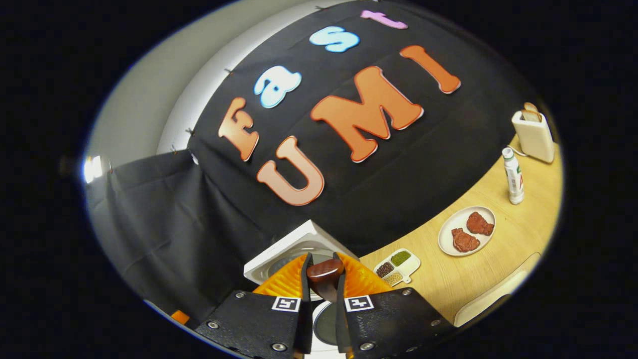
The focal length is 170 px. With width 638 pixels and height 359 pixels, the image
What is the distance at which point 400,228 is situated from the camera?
68.3 centimetres

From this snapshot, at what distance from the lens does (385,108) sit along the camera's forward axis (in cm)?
51.3

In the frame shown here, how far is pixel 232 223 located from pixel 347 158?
0.712 metres

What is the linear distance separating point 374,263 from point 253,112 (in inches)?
36.66

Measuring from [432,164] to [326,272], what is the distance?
646 mm

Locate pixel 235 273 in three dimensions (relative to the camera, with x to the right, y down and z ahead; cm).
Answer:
(-39.7, 50.2, 56.7)

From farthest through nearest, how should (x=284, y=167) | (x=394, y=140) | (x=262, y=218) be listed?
(x=262, y=218)
(x=284, y=167)
(x=394, y=140)

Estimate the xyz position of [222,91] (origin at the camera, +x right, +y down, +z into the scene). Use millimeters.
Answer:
(-550, -568, 662)

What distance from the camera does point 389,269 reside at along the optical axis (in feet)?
1.428

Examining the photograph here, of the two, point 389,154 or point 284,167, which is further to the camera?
point 284,167

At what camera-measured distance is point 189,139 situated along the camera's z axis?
31.40 inches

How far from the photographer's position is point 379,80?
18.75 inches

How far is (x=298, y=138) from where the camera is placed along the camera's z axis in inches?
26.15

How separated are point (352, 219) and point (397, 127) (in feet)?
1.659

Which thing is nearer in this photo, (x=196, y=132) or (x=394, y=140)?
(x=394, y=140)

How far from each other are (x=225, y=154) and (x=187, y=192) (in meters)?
0.327

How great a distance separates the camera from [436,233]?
43.3 cm

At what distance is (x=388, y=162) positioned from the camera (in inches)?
23.36

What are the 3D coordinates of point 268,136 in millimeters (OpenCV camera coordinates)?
(-235, -227, 698)

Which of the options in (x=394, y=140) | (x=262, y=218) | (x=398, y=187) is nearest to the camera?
(x=394, y=140)

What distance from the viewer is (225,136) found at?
0.750 metres

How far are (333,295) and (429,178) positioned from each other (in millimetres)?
656

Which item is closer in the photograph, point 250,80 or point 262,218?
point 250,80
